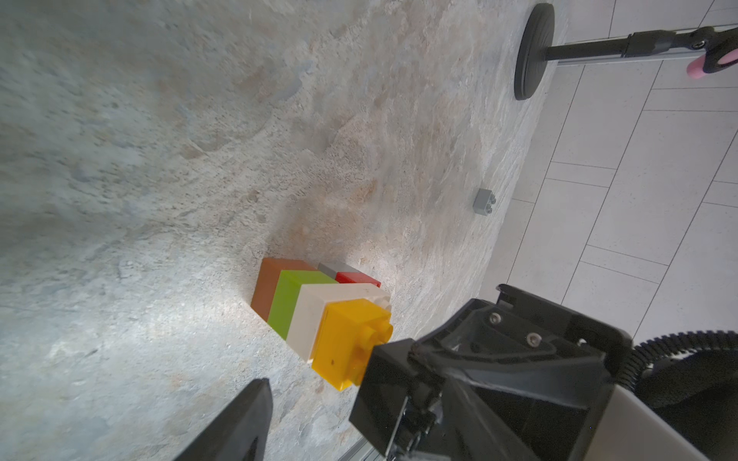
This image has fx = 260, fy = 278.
Scanning the image left to right, which of the yellow brick at (x=348, y=340) or the loose grey brick at (x=484, y=202) would the arm reach last?
The loose grey brick

Dragging both straight at the camera, does the white brick at (x=315, y=311) reach it after the loose grey brick at (x=484, y=202)?
No

To keep the loose grey brick at (x=484, y=202) from colliding with the yellow brick at (x=348, y=340), which sideways direction in the image should it not be moved, left or right?
Left

When painting this scene from back to front, would the loose grey brick at (x=484, y=202) be painted before the white brick at (x=315, y=311)?
Yes

If a waterline drawn on the image rose steadily from its bottom edge, which of the loose grey brick at (x=484, y=202) or the white brick at (x=315, y=311) would it reach first?
The white brick

If y grows downward from the top of the photo, does the yellow brick at (x=348, y=340) have a smaller y than the loose grey brick at (x=484, y=202)?
No

